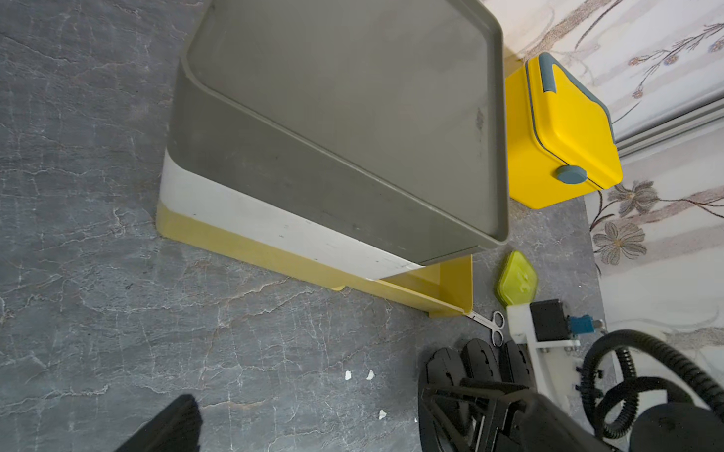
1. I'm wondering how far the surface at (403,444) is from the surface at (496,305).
0.257m
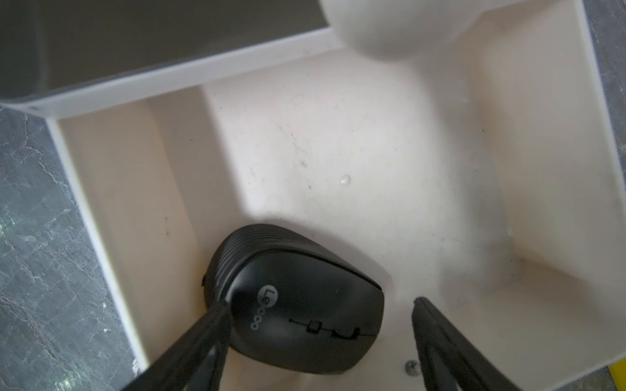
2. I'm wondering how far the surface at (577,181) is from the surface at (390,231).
0.086m
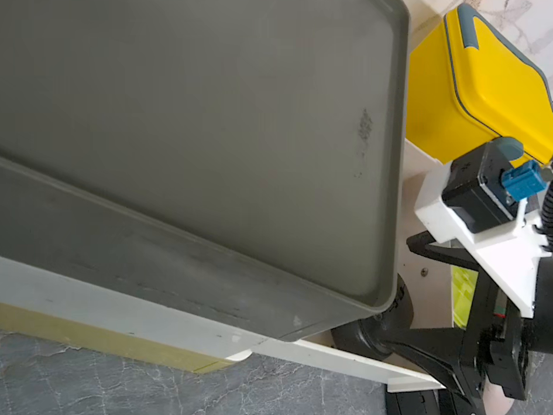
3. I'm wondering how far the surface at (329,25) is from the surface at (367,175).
0.080m
